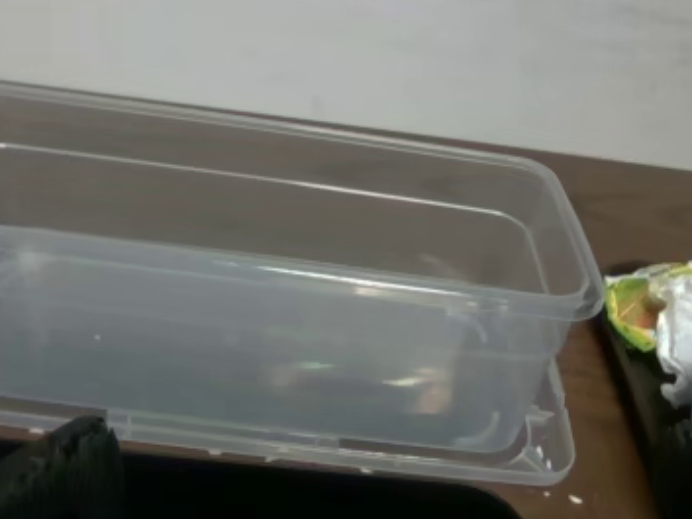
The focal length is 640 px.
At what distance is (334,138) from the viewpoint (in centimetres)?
34.2

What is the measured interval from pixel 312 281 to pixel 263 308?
0.025 meters

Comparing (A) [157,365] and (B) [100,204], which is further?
(B) [100,204]

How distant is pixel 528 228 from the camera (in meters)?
0.333

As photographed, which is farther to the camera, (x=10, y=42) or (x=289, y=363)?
(x=10, y=42)

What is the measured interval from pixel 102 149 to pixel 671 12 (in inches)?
18.92

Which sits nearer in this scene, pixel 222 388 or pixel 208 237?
pixel 222 388

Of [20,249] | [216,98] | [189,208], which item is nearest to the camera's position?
[20,249]

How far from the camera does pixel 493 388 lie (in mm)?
273

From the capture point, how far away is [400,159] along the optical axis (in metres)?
0.344

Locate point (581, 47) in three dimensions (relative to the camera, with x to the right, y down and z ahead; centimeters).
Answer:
(21.3, -19.1, 55.4)

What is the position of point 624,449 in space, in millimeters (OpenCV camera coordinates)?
(140, 95, 314)

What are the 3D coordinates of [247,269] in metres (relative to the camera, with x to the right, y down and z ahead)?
(-0.036, 0.003, 0.239)

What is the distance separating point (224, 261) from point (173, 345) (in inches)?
2.16

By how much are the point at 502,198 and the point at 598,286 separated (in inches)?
4.37

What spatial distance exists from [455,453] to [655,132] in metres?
0.442

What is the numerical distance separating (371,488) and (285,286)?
81 millimetres

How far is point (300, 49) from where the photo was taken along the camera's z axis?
0.571 metres

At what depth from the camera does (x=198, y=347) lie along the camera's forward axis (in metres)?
0.271

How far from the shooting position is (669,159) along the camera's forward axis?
0.611m

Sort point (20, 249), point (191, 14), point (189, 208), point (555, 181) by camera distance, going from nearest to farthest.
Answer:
point (20, 249) → point (555, 181) → point (189, 208) → point (191, 14)

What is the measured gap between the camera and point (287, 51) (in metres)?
0.572

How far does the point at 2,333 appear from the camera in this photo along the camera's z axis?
279 mm
